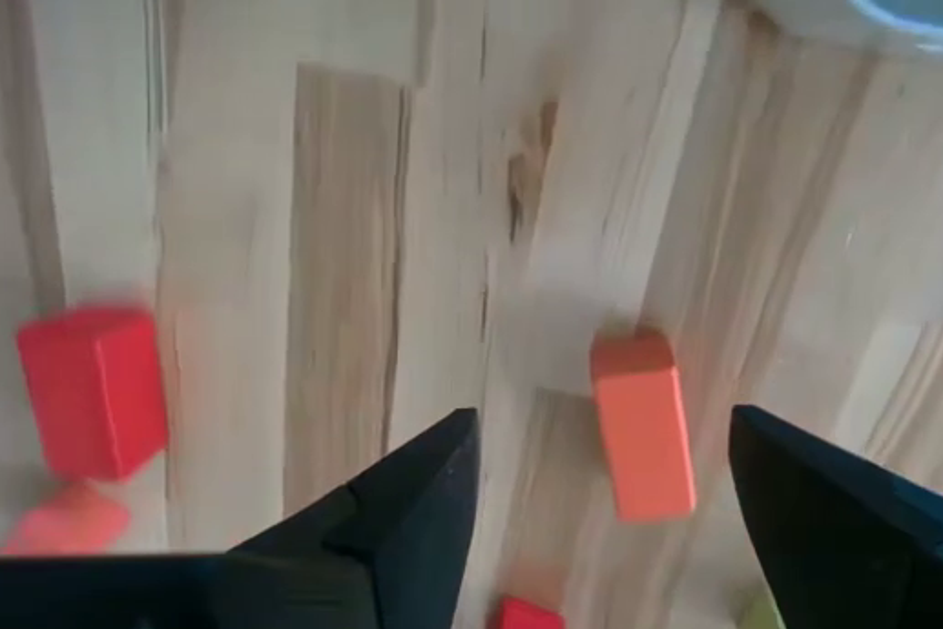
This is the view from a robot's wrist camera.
Sorting detections by x ascending, would the orange block at (x=635, y=367) come before or after an object sitting exactly at the image centre?
after
Splitting the image down the middle and listing items per half, on which half's list, left or right, does the red block at (x=88, y=349) appear?
left
Suppose each object is pasted where the other one was. Is the red block at (x=88, y=349) now to the right or left of the orange block at (x=635, y=367)?
right
